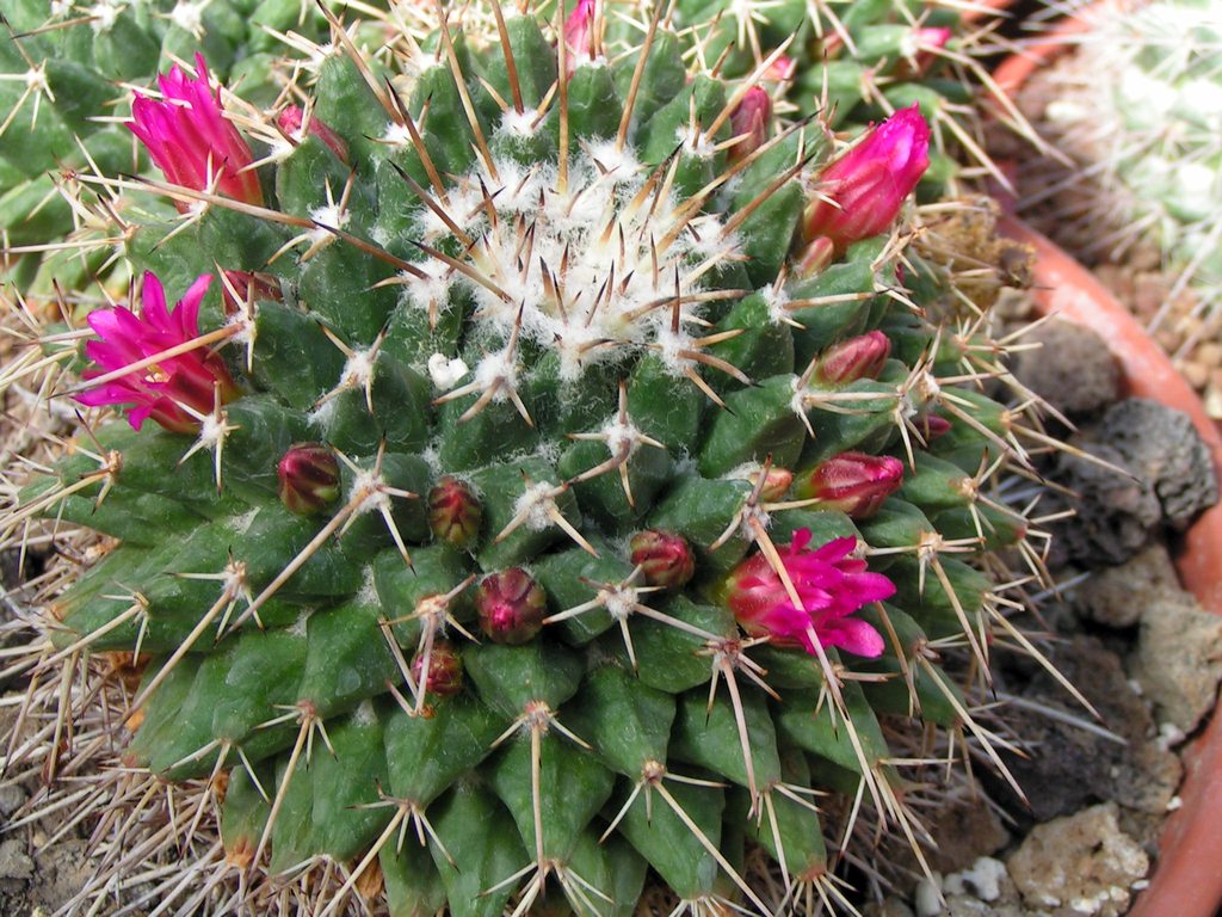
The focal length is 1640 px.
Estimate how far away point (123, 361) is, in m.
0.183
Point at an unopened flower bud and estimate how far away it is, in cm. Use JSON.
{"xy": [870, 182], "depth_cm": 21.0}
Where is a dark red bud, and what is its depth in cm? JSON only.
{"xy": [852, 482], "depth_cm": 19.6}
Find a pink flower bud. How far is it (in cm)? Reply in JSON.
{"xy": [815, 594], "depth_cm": 18.3}
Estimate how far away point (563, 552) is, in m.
0.190
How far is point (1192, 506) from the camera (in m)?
0.292
